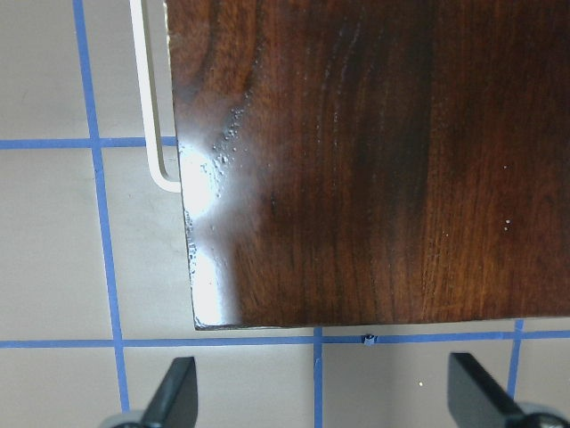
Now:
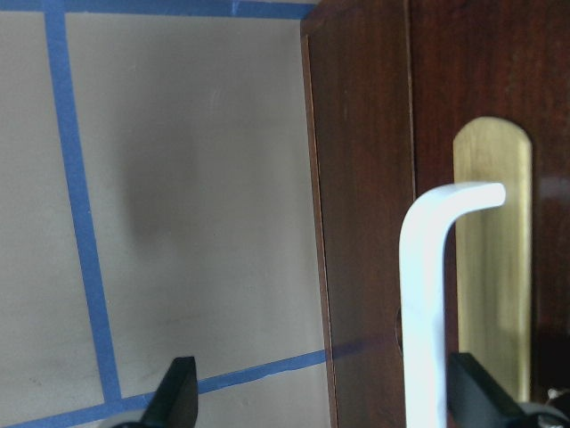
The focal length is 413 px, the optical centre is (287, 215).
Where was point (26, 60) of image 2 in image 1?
out of view
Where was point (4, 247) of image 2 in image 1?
[41, 34]
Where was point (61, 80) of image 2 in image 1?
out of view
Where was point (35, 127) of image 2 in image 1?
out of view
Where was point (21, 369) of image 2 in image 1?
[48, 107]
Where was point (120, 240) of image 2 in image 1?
[99, 37]
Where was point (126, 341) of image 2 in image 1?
[102, 101]
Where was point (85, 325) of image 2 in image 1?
[80, 88]
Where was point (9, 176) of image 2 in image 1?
out of view
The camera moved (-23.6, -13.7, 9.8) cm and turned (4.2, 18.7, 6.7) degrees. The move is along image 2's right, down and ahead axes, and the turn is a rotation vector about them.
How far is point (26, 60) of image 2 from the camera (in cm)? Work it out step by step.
Match in image 1: out of view, so can't triangulate
Depth by eye ≈ 22.1 cm
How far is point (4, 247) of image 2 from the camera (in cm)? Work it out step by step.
Match in image 1: (41, 34)
Lens distortion: small
Corrected for the turn = (41, 34) rotated by (-4.2, -18.7, -6.7) degrees = (-209, 65)
Shift in x = -209 - 4 = -213 px
Pixels from centre = -209 - 287 = -496 px
Depth = (focal length × move right - pixels from centre × move ahead) / shift = (413 × (-23.6) - (-496) × 9.8) / (-213) = (-9746.8 - (-4860.8)) / (-213) = -4886 / (-213) = 22.9 cm
